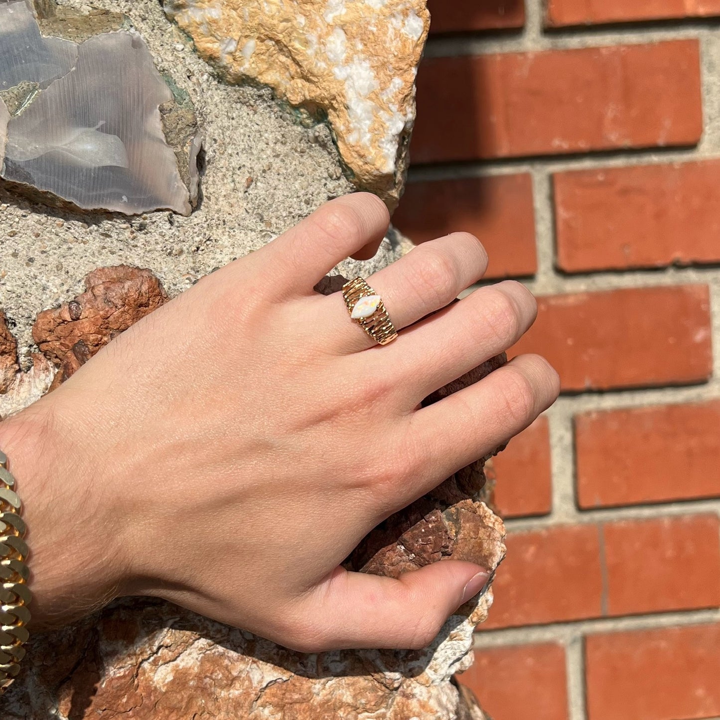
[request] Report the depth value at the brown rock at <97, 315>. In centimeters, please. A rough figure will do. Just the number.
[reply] 40
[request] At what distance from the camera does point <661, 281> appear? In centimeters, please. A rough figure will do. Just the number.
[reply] 59
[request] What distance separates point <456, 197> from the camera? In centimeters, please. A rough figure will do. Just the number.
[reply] 57
